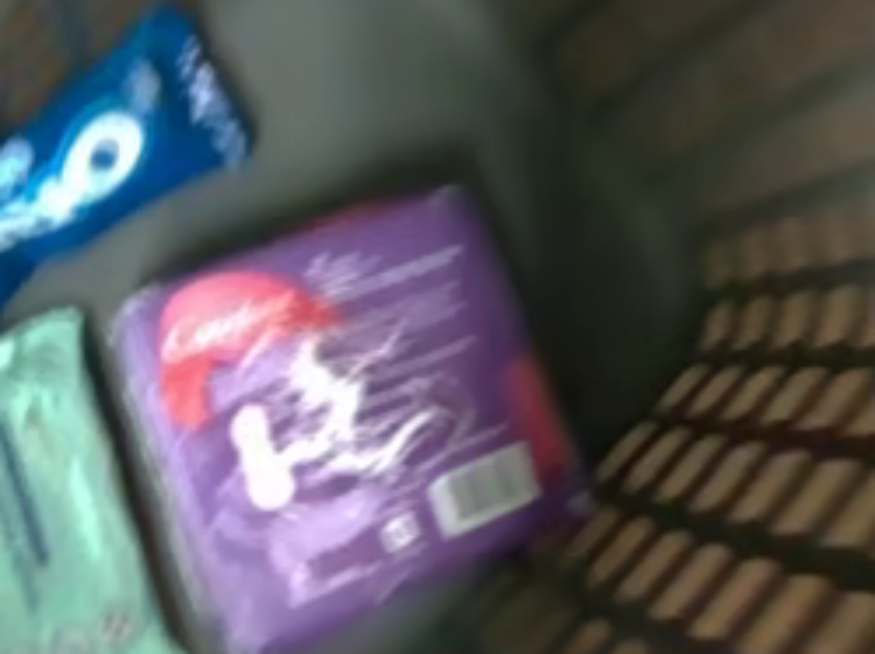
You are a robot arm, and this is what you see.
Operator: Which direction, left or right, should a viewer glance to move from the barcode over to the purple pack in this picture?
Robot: left
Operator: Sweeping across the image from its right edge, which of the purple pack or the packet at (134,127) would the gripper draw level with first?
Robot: the purple pack
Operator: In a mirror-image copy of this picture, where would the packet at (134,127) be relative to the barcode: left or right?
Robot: right
